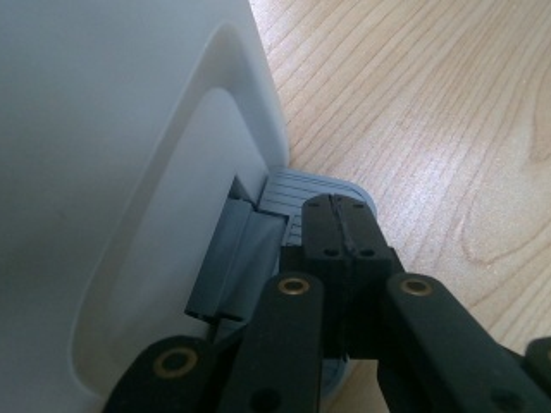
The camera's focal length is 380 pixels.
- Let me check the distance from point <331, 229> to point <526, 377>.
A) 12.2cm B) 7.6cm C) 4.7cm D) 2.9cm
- C) 4.7cm
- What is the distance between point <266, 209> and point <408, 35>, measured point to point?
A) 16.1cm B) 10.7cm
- B) 10.7cm
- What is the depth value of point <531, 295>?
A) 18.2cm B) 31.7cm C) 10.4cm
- C) 10.4cm
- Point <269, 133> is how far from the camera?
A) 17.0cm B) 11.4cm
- B) 11.4cm
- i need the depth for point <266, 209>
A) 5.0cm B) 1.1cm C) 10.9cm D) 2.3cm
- C) 10.9cm
